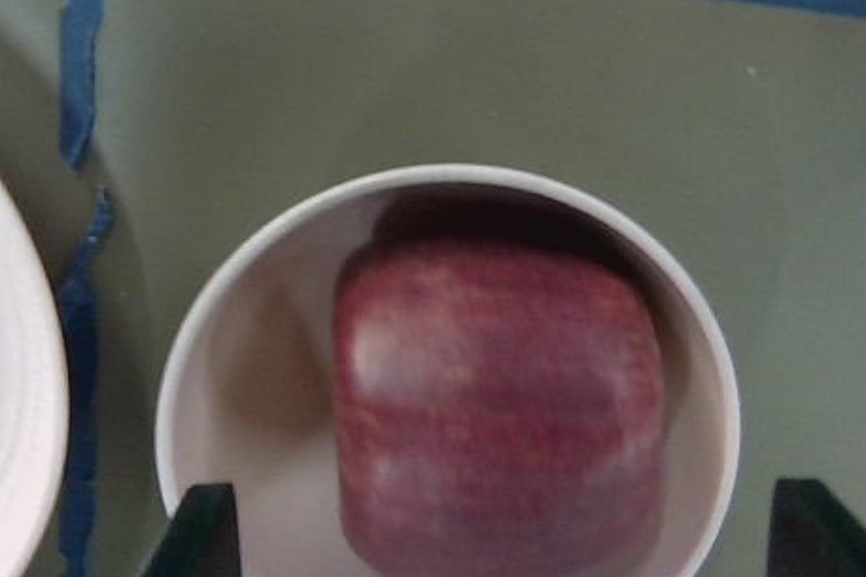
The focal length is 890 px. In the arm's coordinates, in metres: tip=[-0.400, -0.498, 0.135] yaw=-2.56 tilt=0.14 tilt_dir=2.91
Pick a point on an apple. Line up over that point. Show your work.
Apple: pixel (500, 396)
Going straight down, the gripper lands at: (476, 420)
Gap right in the picture ≈ 0.004 m
Gap up in the picture ≈ 0.004 m
Picture right, in the arm's axes = (cos(yaw), sin(yaw)) = (cos(-2.56), sin(-2.56)) = (-0.836, -0.549)
Picture up, in the arm's axes = (-sin(yaw), cos(yaw)) = (0.549, -0.836)
Move = gap right × picture right + gap up × picture up = 0.004 × (-0.836, -0.549) + 0.004 × (0.549, -0.836) = (-0.001, -0.006) m
Target = tip + move = (-0.400, -0.498) + (-0.001, -0.006) = (-0.401, -0.504) m
Distance to move = √((-0.001)² + (-0.006)²) = 0.006 m
Lined up already (within 0.02 m)? 0.006 < 0.02, so yes
